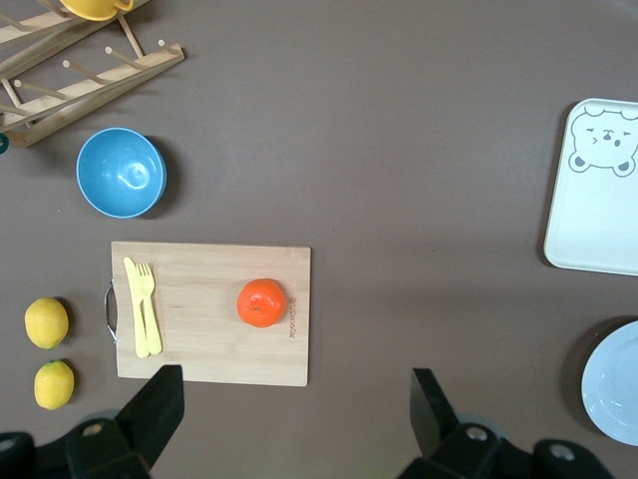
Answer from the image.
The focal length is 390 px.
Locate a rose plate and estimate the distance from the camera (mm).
Not in this picture.
